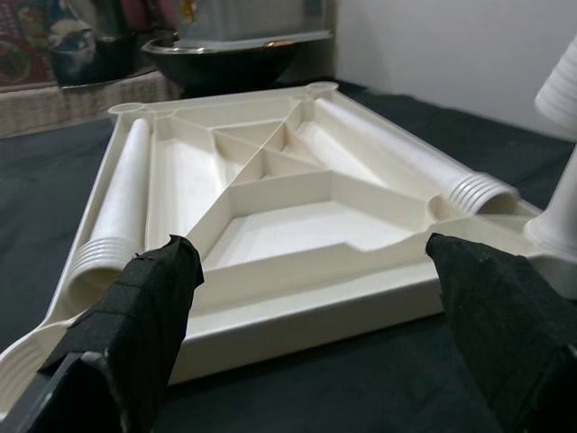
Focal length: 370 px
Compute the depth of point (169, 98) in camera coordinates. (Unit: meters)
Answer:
0.984
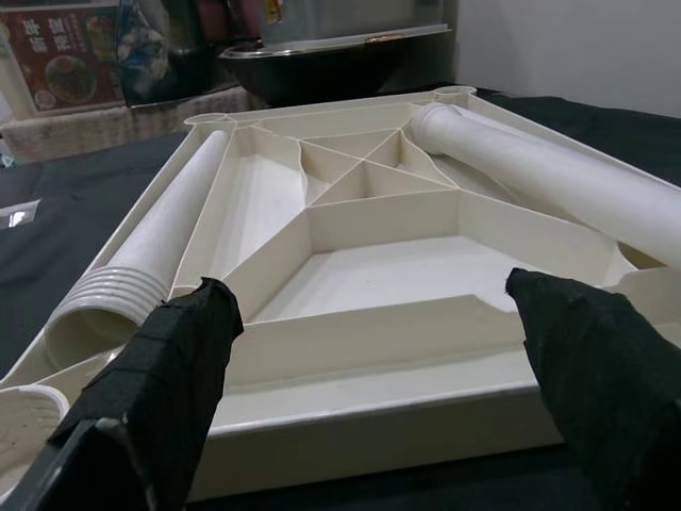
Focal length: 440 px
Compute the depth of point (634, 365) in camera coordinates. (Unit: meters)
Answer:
0.064
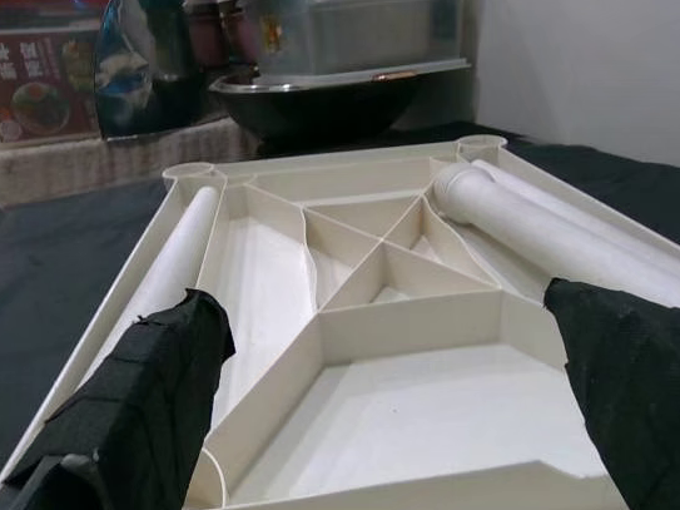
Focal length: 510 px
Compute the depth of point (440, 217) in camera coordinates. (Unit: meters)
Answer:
0.362
